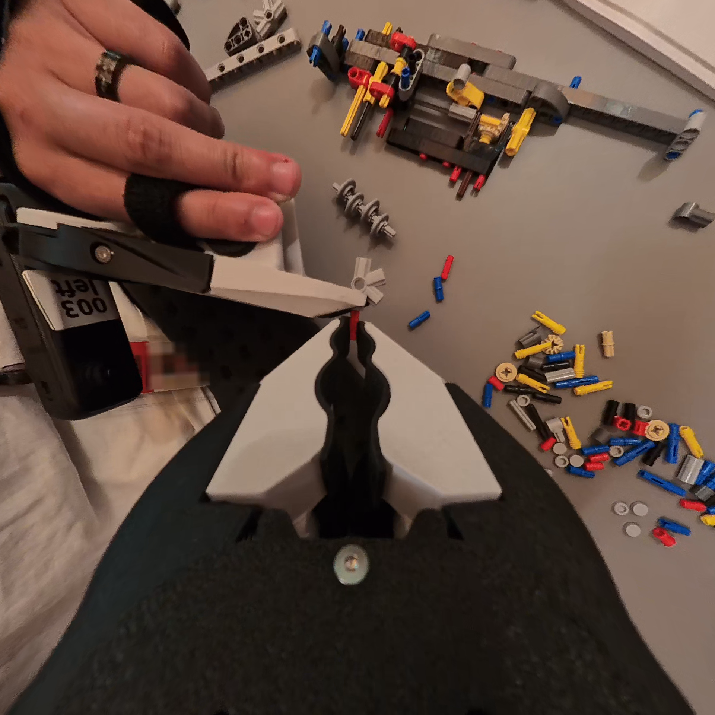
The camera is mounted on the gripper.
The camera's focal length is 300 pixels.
Along the viewing direction, how far away is the spot at (x=622, y=288) in centimeters?

18.3 centimeters

At what distance from the camera does the spot at (x=383, y=313) appear in centimeters?

21.8 centimeters

Quick sanity check: the spot at (x=505, y=255) more than 10 centimeters out from the camera?

yep

